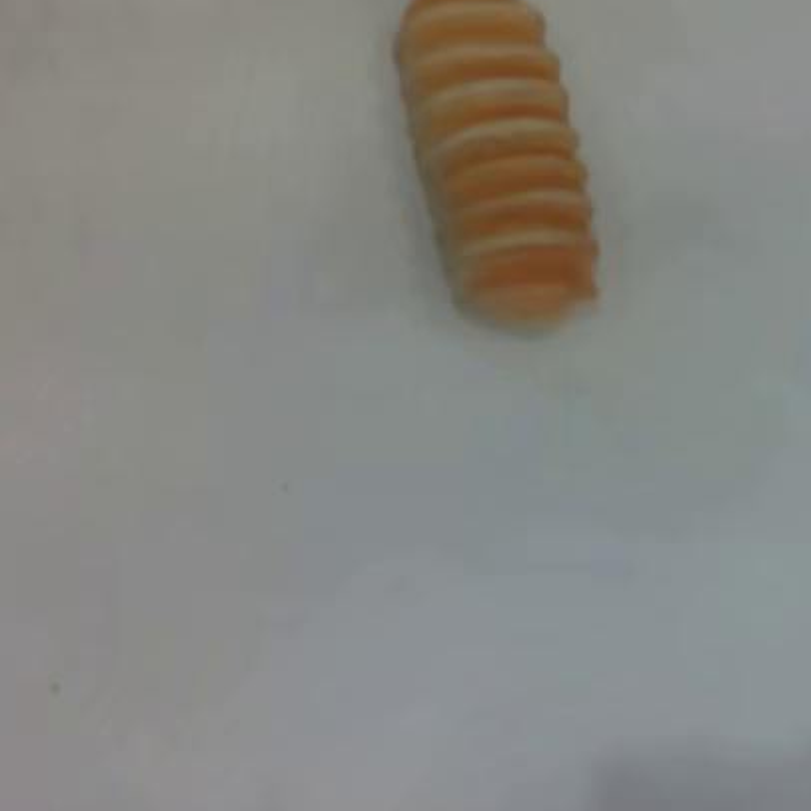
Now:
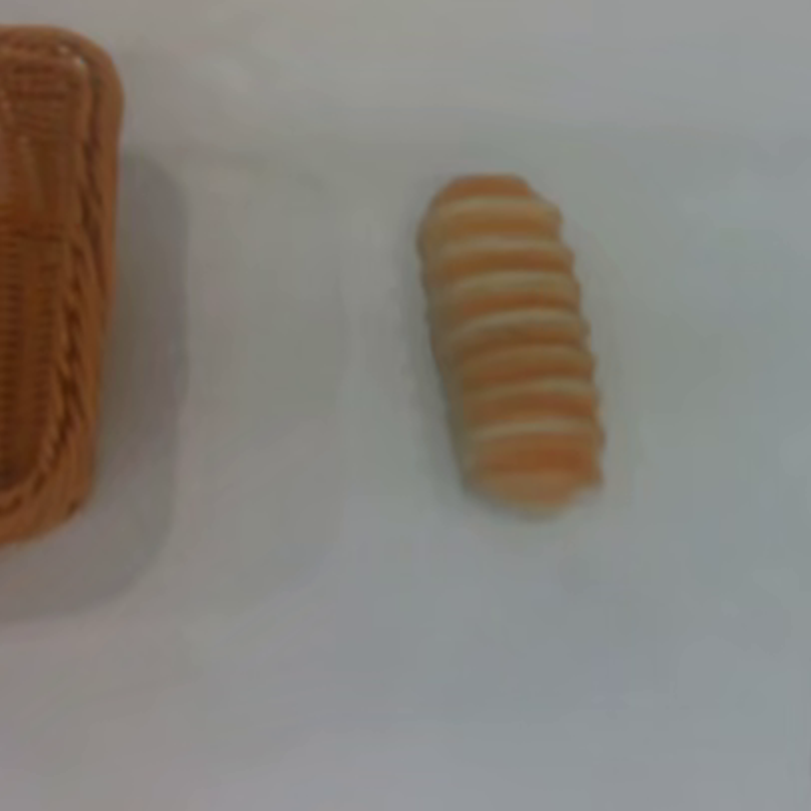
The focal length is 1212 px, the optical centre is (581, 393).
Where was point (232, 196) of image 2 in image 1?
[200, 14]
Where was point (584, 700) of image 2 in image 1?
[586, 511]
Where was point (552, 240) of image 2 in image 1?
[535, 47]
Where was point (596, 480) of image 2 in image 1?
[590, 293]
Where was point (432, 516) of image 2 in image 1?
[426, 337]
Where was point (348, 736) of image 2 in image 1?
[354, 553]
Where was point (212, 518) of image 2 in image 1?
[204, 346]
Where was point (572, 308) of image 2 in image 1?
[560, 118]
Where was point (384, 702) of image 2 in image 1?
[388, 519]
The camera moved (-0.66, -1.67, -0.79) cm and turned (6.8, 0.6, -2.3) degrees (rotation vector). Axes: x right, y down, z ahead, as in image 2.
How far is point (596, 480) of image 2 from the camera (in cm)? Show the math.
Same point in image 1: (590, 293)
Lens distortion: small
Without the rotation = (590, 293) rotated by (-6.8, -0.6, 2.3) degrees = (578, 437)
Parallax in y = 437 - 480 = -43 px
Pixels from centre = 437 - 393 = 44 px
Depth = (focal length * move down - pixels from centre * move ahead) / parallax = (1212 * (-1.67) - 44 * (-0.79)) / (-43) = (-2024.04 - (-34.76)) / (-43) = -1989.28 / (-43) = 46.3 cm
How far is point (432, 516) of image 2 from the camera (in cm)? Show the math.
Same point in image 1: (426, 337)
Lens distortion: small
Without the rotation = (426, 337) rotated by (-6.8, -0.6, 2.3) degrees = (412, 475)
Parallax in y = 475 - 516 = -41 px
Pixels from centre = 475 - 393 = 82 px
Depth = (focal length * move down - pixels from centre * move ahead) / parallax = (1212 * (-1.67) - 82 * (-0.79)) / (-41) = (-2024.04 - (-64.78)) / (-41) = -1959.26 / (-41) = 47.8 cm
